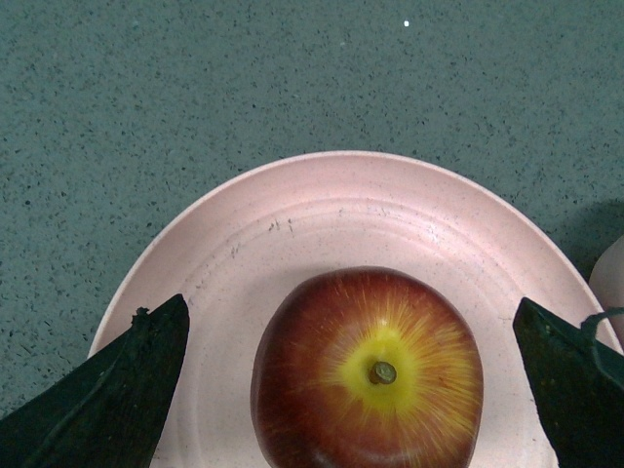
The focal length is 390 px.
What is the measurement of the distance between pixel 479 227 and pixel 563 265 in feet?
0.131

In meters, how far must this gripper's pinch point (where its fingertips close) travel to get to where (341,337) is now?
0.014

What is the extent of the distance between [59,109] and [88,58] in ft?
0.135

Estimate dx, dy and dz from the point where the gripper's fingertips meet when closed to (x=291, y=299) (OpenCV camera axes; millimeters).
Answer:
(-17, 1, 23)

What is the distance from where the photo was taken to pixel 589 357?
0.253 feet

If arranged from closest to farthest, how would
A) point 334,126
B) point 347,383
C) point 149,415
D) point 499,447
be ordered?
1. point 149,415
2. point 347,383
3. point 499,447
4. point 334,126

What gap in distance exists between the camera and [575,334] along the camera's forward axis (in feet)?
0.276

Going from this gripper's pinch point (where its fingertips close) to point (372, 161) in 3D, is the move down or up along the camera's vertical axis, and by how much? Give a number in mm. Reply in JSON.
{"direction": "up", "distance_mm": 57}

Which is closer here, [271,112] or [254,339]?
[254,339]

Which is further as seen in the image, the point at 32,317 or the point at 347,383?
the point at 32,317

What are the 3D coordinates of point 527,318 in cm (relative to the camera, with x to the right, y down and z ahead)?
(5.4, 1.9, 9.6)

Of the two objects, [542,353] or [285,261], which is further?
[285,261]

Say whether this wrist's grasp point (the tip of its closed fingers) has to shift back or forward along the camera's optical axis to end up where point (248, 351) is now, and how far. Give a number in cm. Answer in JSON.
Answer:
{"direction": "forward", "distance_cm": 7.5}

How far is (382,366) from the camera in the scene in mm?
108

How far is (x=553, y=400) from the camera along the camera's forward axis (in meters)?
0.086

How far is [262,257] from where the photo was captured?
0.627 ft

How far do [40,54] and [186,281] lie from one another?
0.608 ft

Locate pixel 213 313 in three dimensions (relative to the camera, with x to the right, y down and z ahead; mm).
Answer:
(-46, 34, 180)

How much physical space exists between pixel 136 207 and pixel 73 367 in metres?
0.082

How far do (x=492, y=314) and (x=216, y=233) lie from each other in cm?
14.0

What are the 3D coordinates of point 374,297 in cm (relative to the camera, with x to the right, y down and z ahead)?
(1.9, 1.8, 11.9)

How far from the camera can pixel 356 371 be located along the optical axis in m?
0.108

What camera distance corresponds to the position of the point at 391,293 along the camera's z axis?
4.72 inches

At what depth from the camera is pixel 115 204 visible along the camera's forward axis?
205 mm

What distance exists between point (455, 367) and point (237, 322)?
0.104m

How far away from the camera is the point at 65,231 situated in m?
0.198

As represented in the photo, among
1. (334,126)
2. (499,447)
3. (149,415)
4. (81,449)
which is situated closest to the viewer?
(81,449)
